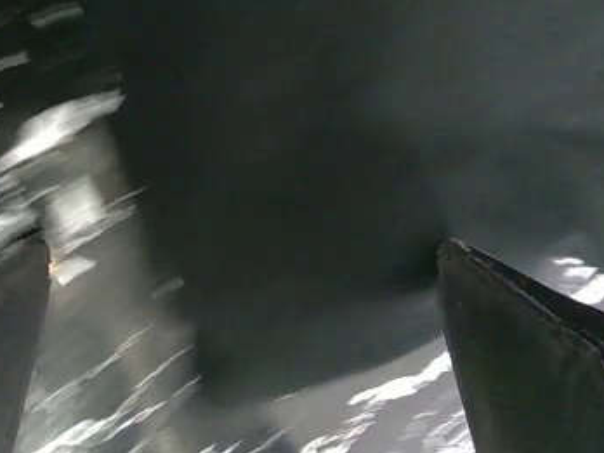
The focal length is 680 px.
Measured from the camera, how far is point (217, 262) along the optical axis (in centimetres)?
17.9

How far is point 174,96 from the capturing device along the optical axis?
0.479 ft

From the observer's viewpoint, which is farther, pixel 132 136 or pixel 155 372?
pixel 155 372

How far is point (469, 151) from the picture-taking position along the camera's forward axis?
7.90 inches

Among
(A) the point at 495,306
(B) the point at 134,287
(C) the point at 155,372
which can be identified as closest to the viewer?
(A) the point at 495,306

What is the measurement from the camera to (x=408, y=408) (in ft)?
0.86

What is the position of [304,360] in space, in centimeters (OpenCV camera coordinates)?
(0.0, 4.2, 21.8)

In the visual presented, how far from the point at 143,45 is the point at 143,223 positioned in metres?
0.04

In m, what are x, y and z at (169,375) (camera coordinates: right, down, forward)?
(-0.038, 0.042, 0.193)

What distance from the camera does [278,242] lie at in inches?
7.28

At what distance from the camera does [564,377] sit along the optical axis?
9.5cm

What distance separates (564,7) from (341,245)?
90mm

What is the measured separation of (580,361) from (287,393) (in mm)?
143

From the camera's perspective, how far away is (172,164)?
0.15 metres

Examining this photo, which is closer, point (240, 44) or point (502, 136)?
point (240, 44)

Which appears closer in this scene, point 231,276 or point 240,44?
point 240,44

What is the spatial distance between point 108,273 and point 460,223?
0.11 metres

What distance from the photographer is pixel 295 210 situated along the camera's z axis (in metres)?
0.18

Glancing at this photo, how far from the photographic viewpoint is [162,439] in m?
0.21

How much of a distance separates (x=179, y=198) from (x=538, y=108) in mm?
112

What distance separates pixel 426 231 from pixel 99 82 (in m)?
0.11

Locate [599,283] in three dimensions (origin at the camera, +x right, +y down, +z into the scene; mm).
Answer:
(117, 22, 279)

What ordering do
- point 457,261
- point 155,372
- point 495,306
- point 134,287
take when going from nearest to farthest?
point 495,306
point 457,261
point 134,287
point 155,372
